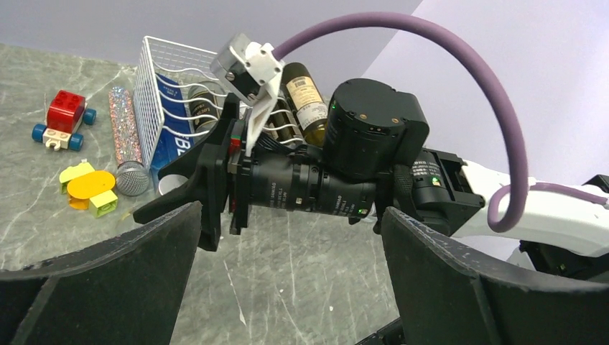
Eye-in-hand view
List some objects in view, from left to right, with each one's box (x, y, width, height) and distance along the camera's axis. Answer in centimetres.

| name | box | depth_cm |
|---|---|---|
| red toy car | [32, 90, 64, 61] | 47.3 |
| yellow toy block | [59, 161, 36, 33] | 45.5 |
| yellow toy block | [89, 190, 29, 28] | 45.6 |
| glittery microphone | [108, 86, 42, 110] | 48.6 |
| white wire basket | [134, 36, 83, 132] | 72.9 |

